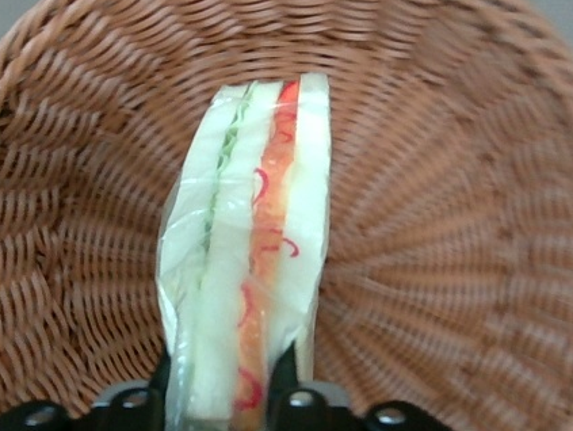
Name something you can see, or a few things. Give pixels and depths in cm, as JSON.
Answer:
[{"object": "sandwich", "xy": [249, 250], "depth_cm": 14.5}, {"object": "basket", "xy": [473, 198], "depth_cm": 25.4}]

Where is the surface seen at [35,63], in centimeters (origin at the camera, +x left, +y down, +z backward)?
(9.9, -6.0, -20.2)

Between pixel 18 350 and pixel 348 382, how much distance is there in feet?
0.52

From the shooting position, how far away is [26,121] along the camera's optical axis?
21.3cm

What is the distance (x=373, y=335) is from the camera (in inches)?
10.38

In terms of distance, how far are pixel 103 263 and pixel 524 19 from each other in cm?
21.2

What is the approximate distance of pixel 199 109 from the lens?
0.806 feet

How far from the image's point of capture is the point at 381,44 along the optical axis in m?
0.24

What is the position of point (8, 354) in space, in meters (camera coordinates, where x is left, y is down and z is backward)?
(0.124, 0.062, -0.233)

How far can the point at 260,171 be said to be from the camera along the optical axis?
0.518 feet

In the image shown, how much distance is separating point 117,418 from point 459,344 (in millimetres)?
198

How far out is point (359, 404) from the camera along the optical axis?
0.887 ft

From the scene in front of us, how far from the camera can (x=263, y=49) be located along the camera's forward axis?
241 millimetres

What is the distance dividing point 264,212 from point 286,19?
0.12 m

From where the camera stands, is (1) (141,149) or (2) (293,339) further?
(1) (141,149)

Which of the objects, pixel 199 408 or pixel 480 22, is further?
pixel 480 22

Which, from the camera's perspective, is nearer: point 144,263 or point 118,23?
point 118,23

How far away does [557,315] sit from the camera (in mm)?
239
